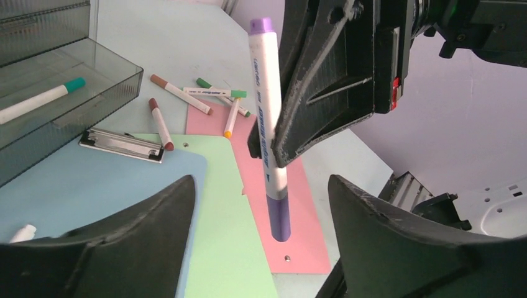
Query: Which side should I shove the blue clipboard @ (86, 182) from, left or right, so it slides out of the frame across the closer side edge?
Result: right
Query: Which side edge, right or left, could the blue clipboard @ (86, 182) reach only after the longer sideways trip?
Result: right
